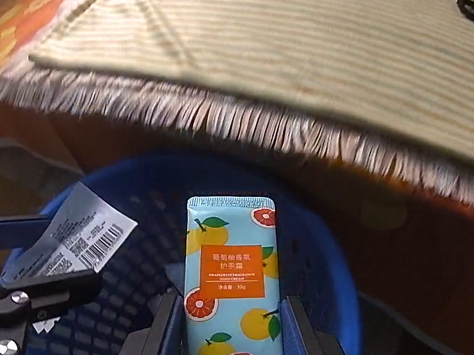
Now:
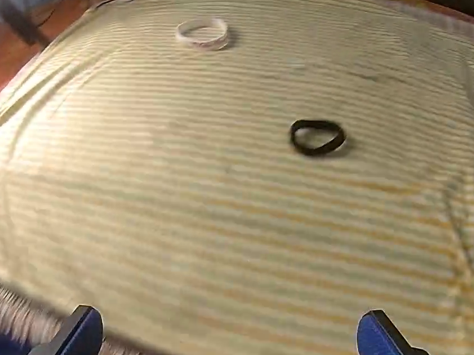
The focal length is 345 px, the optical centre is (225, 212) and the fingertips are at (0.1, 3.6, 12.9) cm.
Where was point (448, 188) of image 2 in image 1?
out of view
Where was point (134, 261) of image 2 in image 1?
[344, 61]
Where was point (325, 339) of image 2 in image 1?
out of view
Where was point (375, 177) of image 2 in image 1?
out of view
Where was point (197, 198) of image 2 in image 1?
[393, 26]
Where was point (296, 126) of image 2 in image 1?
[460, 1]
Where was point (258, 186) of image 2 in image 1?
[443, 30]
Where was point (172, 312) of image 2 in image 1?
[394, 102]
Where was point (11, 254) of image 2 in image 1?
[179, 52]
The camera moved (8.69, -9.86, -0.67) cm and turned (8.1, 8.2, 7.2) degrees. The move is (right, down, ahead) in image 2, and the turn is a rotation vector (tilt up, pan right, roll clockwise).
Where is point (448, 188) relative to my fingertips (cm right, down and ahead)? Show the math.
Match in image 1: out of view, so can't triangulate
Depth ≈ 20.4 cm
Right of the camera ≈ 15.5 cm
Down from the camera ≈ -1.6 cm
From the fingertips = (right, down, depth) - fingertips = (15.5, -1.6, 20.4) - (0.1, 3.6, 12.9) = (15.4, -5.2, 7.5) cm
Between the fingers? no
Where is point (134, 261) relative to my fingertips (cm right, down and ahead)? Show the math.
Match in image 1: (344, 61)
Lens distortion: too large to triangulate
Depth ≈ 20.3 cm
Right of the camera ≈ -5.5 cm
Down from the camera ≈ 3.0 cm
From the fingertips = (right, down, depth) - fingertips = (-5.5, 3.0, 20.3) - (0.1, 3.6, 12.9) = (-5.6, -0.6, 7.4) cm
Between the fingers? no
